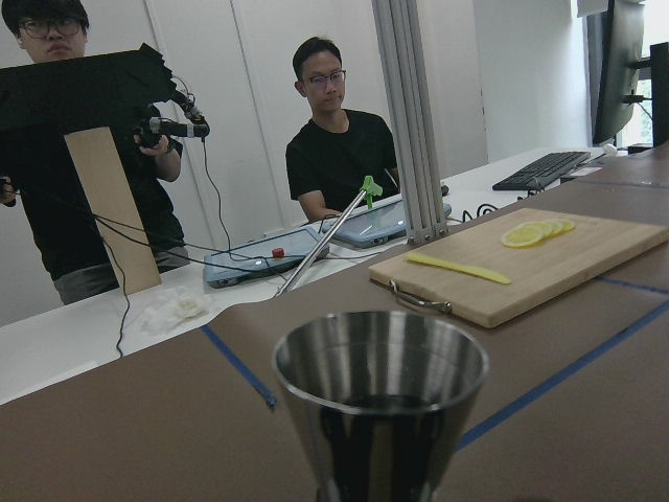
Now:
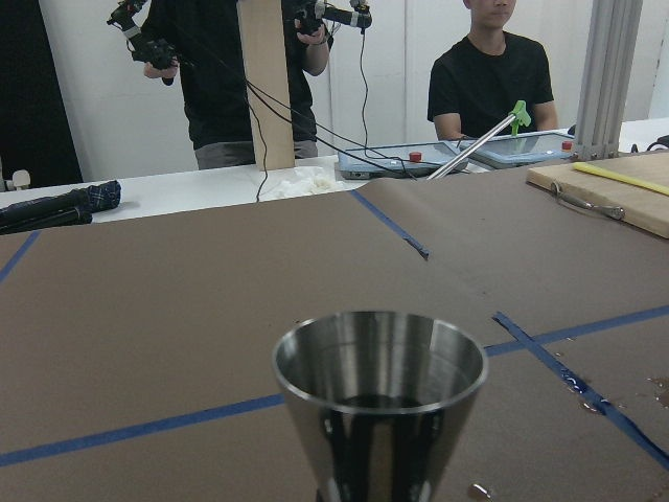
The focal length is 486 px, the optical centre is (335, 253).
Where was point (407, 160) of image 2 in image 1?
[271, 257]
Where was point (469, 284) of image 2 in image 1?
hidden
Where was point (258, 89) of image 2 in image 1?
[104, 218]
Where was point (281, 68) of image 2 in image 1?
[125, 191]
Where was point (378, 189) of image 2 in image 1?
[229, 320]
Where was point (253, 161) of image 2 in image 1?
[116, 285]
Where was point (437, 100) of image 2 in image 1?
[296, 182]
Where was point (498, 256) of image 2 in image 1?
hidden
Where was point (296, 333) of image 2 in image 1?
out of view
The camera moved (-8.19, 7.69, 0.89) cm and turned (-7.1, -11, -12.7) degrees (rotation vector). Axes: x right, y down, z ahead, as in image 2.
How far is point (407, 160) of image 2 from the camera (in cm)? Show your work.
In image 1: (271, 257)
Lens distortion: small
With the camera's turn undone = (271, 257) rotated by (7.1, 11, 12.7) degrees = (371, 193)
Shift in x = 371 - 407 = -36 px
Pixels from centre = 371 - 335 = 36 px
Depth = (focal length · move right - pixels from centre · move ahead) / shift = (486 · (-8.19) - 36 · 0.89) / (-36) = (-3980.34 - 32.04) / (-36) = -4012.38 / (-36) = 111.5 cm
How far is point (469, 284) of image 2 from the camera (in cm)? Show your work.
In image 1: hidden, so can't triangulate
Depth by eye ≈ 41.1 cm
